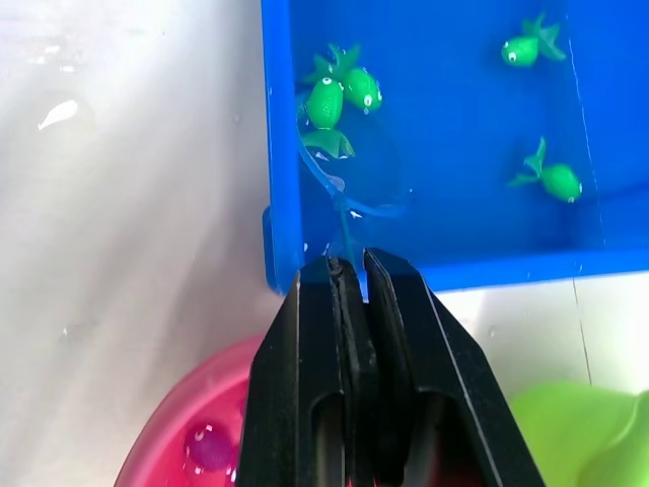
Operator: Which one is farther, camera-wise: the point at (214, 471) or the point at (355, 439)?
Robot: The point at (214, 471).
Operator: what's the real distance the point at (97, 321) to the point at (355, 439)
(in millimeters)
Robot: Approximately 170 millimeters.
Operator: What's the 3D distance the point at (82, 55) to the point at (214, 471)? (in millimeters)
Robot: Approximately 213 millimeters.
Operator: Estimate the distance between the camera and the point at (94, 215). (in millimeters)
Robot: Approximately 193 millimeters.
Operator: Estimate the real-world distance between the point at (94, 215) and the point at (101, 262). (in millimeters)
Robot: Approximately 23 millimeters.
